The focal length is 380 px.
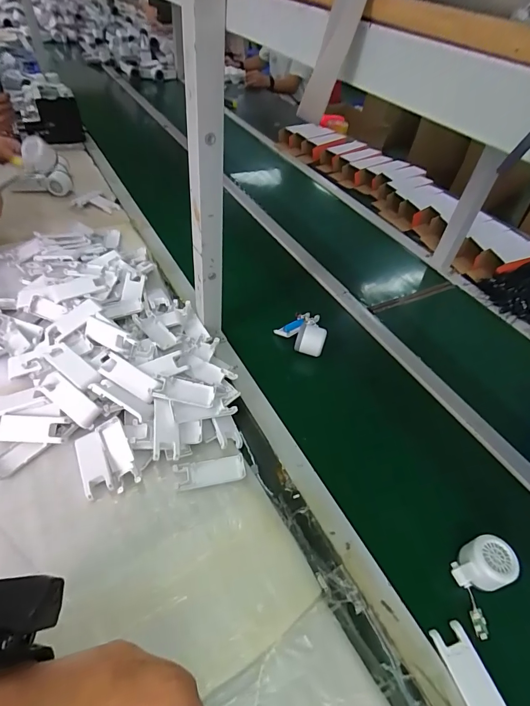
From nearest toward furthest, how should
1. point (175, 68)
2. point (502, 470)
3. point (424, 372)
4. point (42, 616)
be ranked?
point (42, 616) < point (502, 470) < point (424, 372) < point (175, 68)

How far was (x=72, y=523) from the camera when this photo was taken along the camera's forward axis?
50.6cm

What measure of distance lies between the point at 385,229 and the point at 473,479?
0.851 meters

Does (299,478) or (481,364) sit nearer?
(299,478)

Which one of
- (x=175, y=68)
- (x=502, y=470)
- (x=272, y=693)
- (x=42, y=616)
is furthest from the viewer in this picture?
(x=175, y=68)

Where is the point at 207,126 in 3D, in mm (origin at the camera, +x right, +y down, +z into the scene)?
(-78, -307, 516)

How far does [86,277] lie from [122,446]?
39.2 centimetres

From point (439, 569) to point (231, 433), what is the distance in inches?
15.91

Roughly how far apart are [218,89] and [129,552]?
599 millimetres

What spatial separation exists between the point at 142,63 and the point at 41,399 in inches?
87.35

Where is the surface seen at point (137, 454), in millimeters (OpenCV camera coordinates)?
(-193, 153, 575)

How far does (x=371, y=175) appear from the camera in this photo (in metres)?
1.365

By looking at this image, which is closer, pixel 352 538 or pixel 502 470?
pixel 352 538

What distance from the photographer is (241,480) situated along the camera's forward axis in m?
0.570

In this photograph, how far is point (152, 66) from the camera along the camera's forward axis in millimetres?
2004

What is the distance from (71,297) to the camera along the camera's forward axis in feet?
2.340

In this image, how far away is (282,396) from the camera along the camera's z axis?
814 millimetres

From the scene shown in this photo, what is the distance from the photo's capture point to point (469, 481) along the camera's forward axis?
680 mm

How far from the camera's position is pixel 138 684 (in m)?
0.203

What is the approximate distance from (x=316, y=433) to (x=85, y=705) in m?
0.637

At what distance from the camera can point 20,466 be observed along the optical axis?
54.5 centimetres

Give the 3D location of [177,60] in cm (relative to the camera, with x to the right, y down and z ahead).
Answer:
(-45.5, -151.3, 196.6)

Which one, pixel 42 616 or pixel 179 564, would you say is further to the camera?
pixel 179 564
